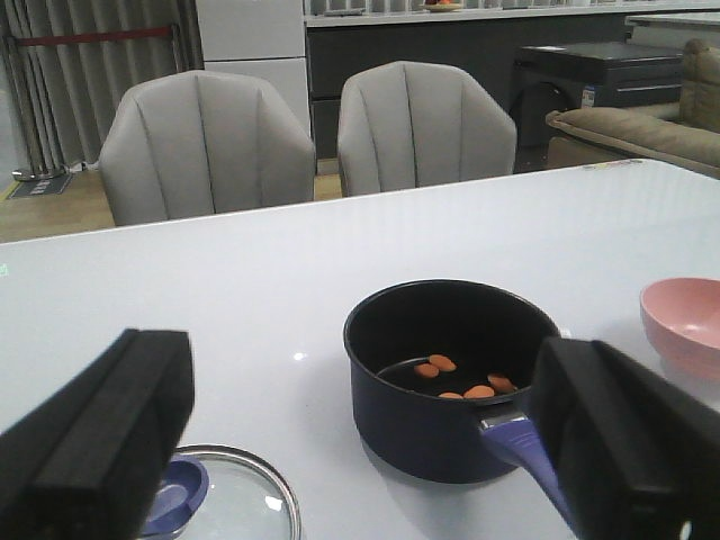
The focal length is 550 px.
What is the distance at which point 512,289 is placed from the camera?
26.72 inches

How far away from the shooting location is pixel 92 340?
603 millimetres

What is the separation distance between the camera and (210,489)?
1.370 ft

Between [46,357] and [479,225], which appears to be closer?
[46,357]

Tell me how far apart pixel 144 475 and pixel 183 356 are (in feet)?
0.076

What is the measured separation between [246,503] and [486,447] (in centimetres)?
18.0

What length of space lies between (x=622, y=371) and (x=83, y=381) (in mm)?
87

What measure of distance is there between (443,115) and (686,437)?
1.438m

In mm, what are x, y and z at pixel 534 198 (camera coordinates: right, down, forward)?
(302, -84, 963)

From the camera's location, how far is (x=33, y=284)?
0.722 metres

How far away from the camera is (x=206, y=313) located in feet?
2.126

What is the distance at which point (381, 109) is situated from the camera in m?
1.409

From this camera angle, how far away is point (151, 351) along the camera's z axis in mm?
99

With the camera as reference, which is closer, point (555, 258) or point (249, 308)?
point (249, 308)

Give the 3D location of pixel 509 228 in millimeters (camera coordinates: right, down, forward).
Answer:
(227, -28, 848)

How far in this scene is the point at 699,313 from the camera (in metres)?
0.565

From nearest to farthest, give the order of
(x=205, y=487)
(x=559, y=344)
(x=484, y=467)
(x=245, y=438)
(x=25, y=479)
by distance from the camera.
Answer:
1. (x=25, y=479)
2. (x=559, y=344)
3. (x=205, y=487)
4. (x=484, y=467)
5. (x=245, y=438)

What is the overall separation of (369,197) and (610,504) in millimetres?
921

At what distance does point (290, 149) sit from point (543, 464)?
3.577ft

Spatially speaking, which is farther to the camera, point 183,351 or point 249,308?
point 249,308

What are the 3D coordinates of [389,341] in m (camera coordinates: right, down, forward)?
(0.028, 0.089, 0.524)

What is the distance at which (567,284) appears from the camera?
68.9cm

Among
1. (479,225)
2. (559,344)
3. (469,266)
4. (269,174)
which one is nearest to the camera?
(559,344)
